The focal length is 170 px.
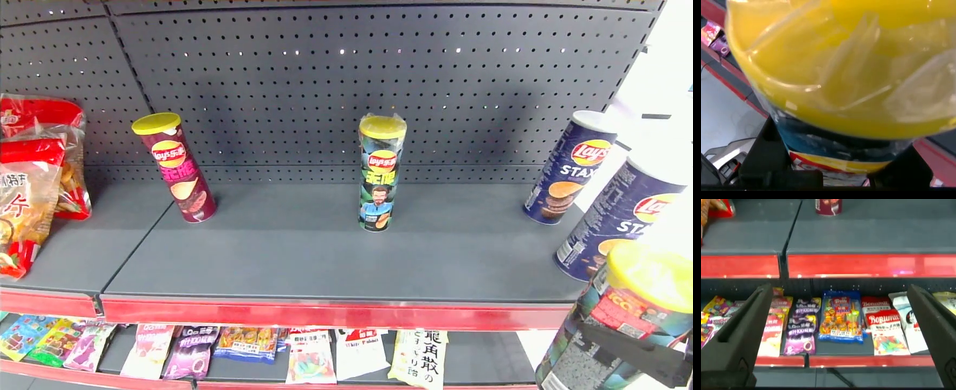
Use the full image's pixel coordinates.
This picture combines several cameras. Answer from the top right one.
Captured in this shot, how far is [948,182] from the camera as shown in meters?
0.237

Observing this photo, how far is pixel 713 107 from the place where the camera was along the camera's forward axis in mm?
1173

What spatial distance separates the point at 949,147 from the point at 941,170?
3.3cm

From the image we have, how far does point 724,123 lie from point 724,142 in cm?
12.5

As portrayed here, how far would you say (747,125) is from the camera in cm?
113.5

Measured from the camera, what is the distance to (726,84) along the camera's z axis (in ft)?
3.832

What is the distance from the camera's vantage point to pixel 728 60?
2.421 feet

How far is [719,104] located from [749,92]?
0.959ft

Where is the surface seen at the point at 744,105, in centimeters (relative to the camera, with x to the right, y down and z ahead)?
(-59.3, 7.0, 117.3)

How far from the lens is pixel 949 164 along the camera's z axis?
220 mm

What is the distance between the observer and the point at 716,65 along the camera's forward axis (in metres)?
1.173

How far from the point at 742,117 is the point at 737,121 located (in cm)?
4.4

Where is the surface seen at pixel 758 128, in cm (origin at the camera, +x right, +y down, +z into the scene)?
(-48.0, 22.4, 115.3)

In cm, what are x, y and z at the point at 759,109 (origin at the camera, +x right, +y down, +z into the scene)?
(-44.7, 9.1, 108.3)

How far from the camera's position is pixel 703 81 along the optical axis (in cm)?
123.6

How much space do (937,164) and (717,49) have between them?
34.41 inches

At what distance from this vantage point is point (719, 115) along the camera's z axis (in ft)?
3.794

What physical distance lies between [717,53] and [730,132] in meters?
0.602
